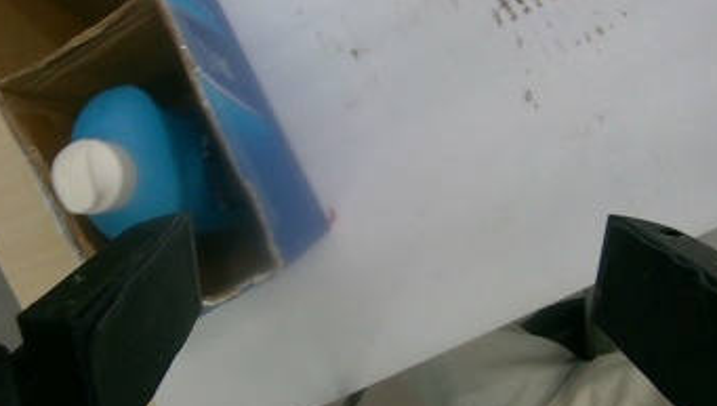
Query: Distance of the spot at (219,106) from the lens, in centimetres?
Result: 22.9 centimetres.
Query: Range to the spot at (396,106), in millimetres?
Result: 375 millimetres.
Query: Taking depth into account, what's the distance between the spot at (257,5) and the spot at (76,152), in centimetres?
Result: 23.8 centimetres.
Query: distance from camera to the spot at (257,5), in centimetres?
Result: 37.4 centimetres.
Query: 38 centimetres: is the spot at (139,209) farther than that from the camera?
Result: No.
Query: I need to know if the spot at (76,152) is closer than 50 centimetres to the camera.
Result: Yes.
